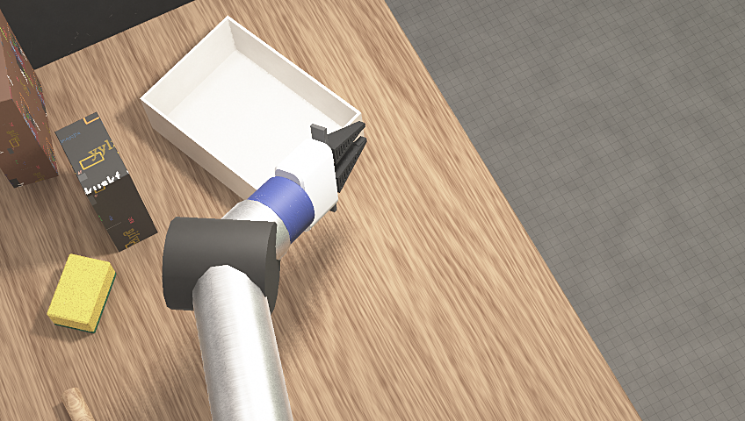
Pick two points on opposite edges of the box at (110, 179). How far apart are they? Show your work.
Actual size ~ 5.8 cm
Endpoints: (85, 192), (127, 171)
Apparent size = sqrt((127 - 85)**2 + (192 - 171)**2) = 47 px
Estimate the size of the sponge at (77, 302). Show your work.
Actual size ~ 9.6 cm
Endpoints: (69, 327), (94, 258)
Apparent size = sqrt((94 - 69)**2 + (327 - 258)**2) = 73 px
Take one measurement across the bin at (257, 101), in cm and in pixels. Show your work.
Actual size ~ 18.7 cm
Endpoints: (205, 168), (289, 61)
Apparent size = sqrt((289 - 205)**2 + (168 - 61)**2) = 136 px
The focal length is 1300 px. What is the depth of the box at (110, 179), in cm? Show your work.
Depth = focal length * actual size / apparent size = 1300 * 5.8 / 47 = 160.4 cm
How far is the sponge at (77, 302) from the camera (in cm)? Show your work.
Depth = focal length * actual size / apparent size = 1300 * 9.6 / 73 = 171.0 cm
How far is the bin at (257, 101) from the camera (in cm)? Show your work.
Depth = focal length * actual size / apparent size = 1300 * 18.7 / 136 = 178.8 cm
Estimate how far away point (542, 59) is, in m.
2.78
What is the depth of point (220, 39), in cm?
183.1
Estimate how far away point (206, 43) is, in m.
1.80
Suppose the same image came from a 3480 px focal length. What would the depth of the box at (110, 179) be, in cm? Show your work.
Depth = focal length * actual size / apparent size = 3480 * 5.8 / 47 = 429.4 cm
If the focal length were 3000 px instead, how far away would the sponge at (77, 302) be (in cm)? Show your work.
Depth = focal length * actual size / apparent size = 3000 * 9.6 / 73 = 394.5 cm
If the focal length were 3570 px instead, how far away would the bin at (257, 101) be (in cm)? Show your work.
Depth = focal length * actual size / apparent size = 3570 * 18.7 / 136 = 490.9 cm
